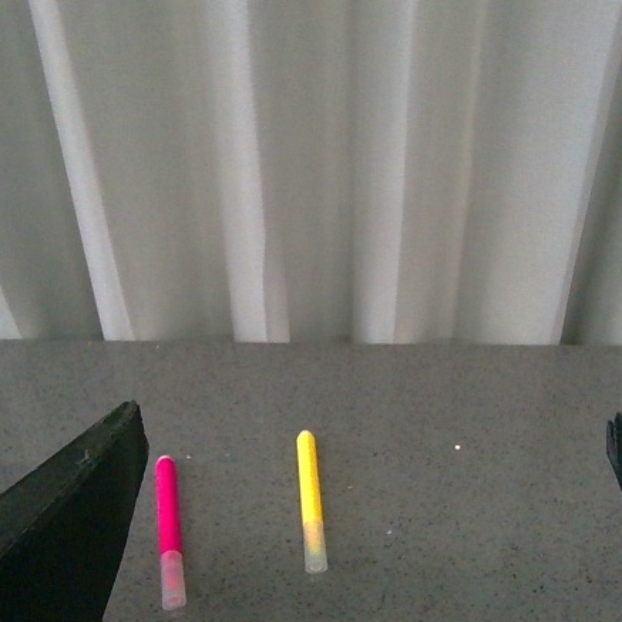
Q1. From the tips of the fingers, how far is it to the pink pen near 168,528? Measure in mm. Number only.
A1. 373

